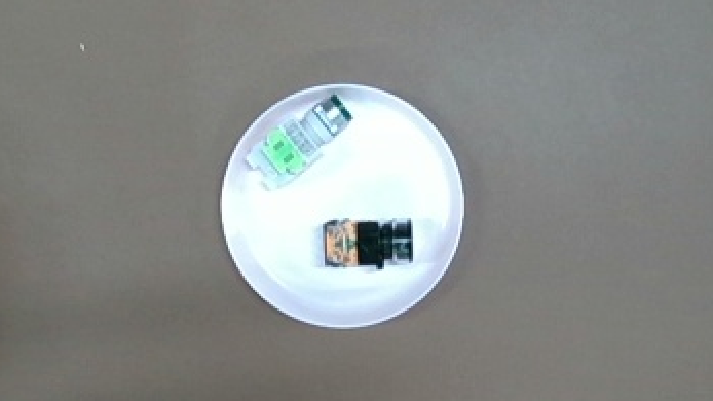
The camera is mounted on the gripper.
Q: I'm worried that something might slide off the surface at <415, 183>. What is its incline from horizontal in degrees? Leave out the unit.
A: 2
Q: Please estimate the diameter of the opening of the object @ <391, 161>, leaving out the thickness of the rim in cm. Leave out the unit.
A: 17.4
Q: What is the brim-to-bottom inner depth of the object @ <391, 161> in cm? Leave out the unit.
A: 1.3
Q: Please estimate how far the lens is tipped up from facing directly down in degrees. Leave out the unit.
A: 3
